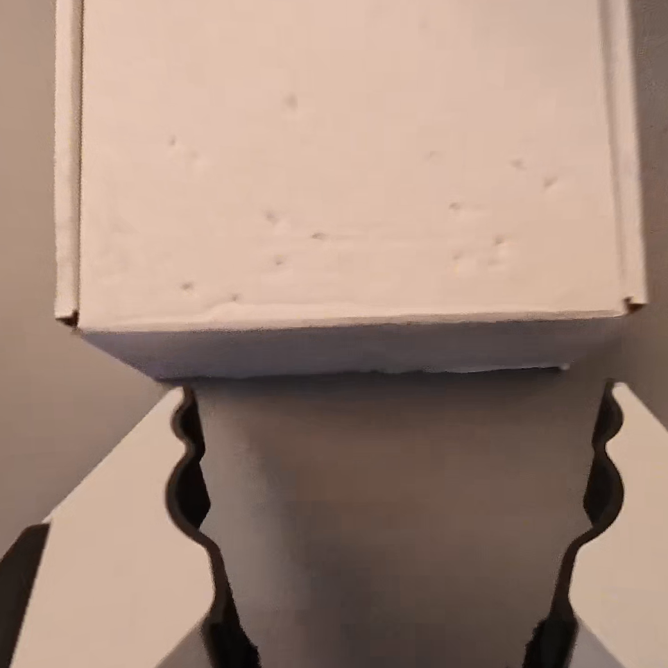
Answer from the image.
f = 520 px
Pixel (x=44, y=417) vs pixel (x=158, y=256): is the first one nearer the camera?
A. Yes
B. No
B
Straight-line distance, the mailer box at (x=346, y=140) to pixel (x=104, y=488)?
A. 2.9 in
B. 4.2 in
B
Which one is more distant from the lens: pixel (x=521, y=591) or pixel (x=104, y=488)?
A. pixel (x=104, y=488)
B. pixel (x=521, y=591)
B
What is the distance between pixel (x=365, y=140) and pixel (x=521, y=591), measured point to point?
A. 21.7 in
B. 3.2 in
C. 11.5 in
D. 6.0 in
D
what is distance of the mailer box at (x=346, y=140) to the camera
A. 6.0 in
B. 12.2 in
A
